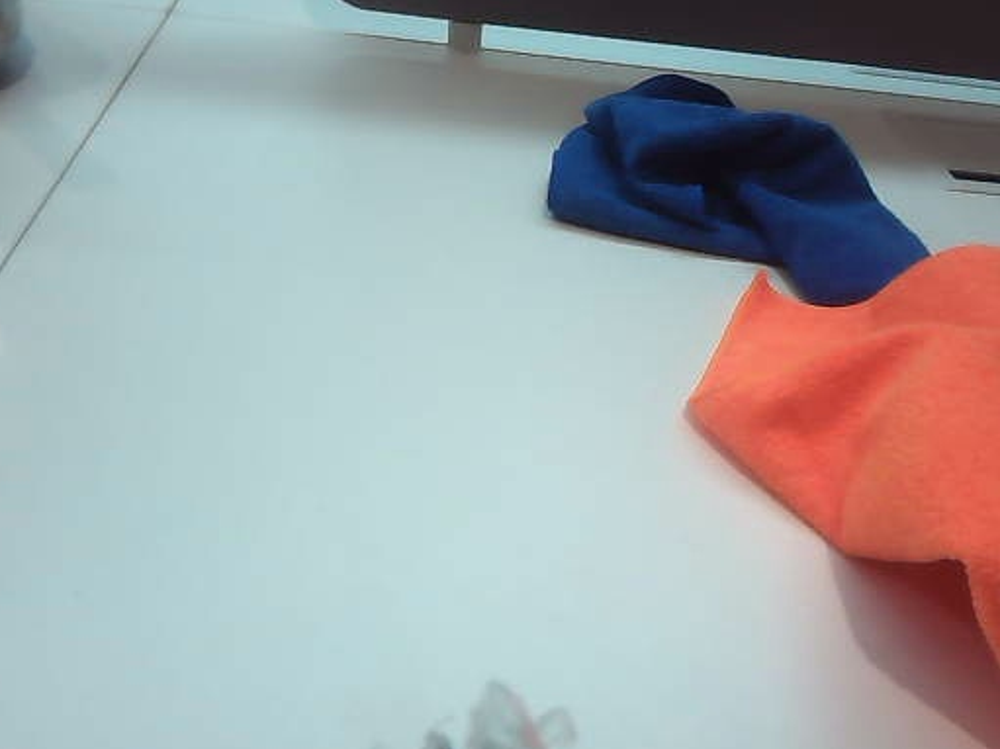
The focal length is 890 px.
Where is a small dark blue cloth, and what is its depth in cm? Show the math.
Location: (728, 171)
Opposite edges: (570, 133), (925, 246)
Apparent size = √((925 - 570)² + (246 - 133)²) = 373 px
True size ≈ 20.3 cm
Distance from the camera = focal length · true size / apparent size = 890 · 20.3 / 373 = 48.4 cm
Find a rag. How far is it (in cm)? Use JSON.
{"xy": [975, 456], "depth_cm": 27.1}
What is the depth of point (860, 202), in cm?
49.3
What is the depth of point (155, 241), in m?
0.413
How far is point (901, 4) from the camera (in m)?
0.625
